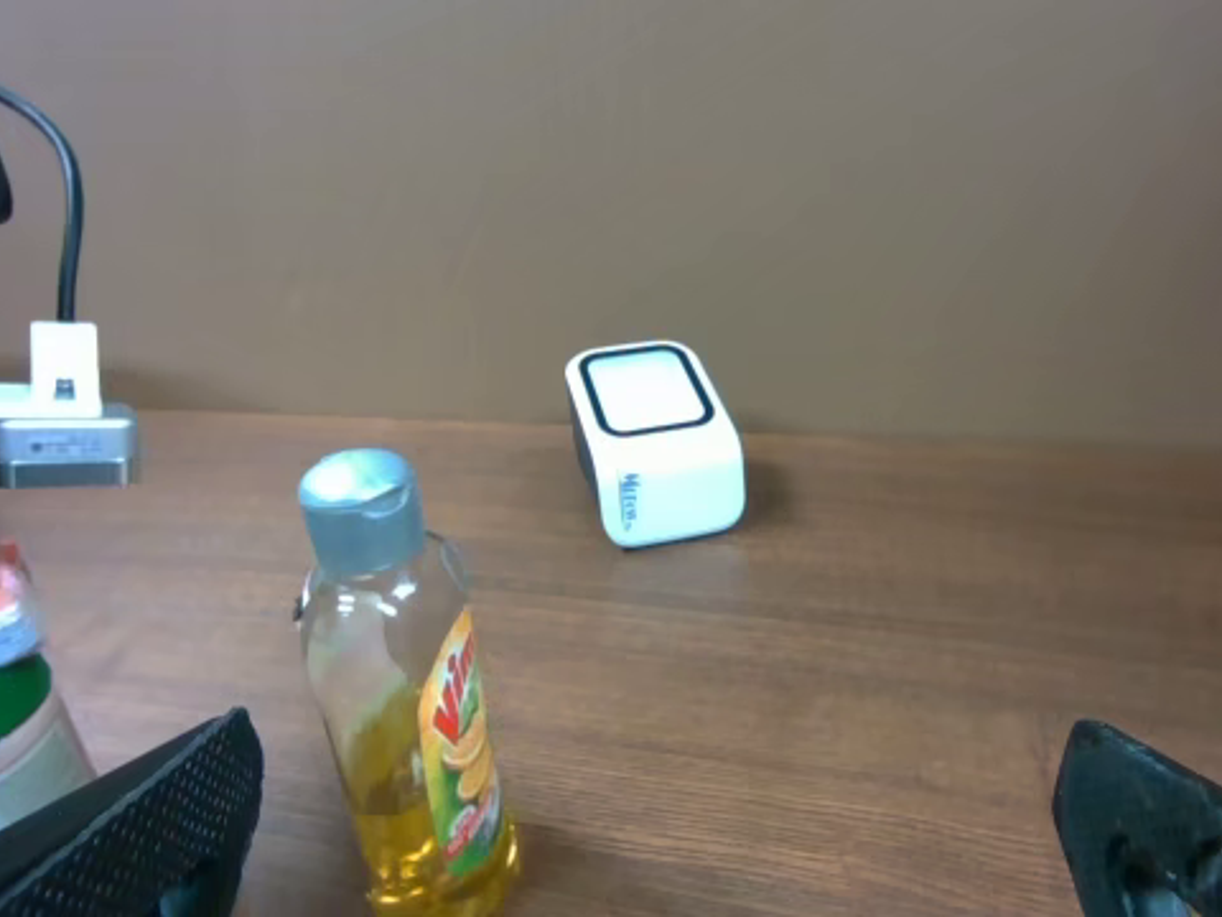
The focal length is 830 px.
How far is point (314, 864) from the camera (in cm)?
30.3
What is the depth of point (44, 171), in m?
0.664
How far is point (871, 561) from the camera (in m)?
0.470
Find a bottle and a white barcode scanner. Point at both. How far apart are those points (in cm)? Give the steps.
Bottle: pixel (388, 625), depth ≈ 22.6 cm
White barcode scanner: pixel (658, 441), depth ≈ 48.3 cm
Difference across the image ≈ 9.2 cm
Depth difference = 48.3 − 22.6 = 25.7 cm
Distance = √(difference across the image² + depth difference²) = √(9.2² + 25.7²) = 27.3 cm
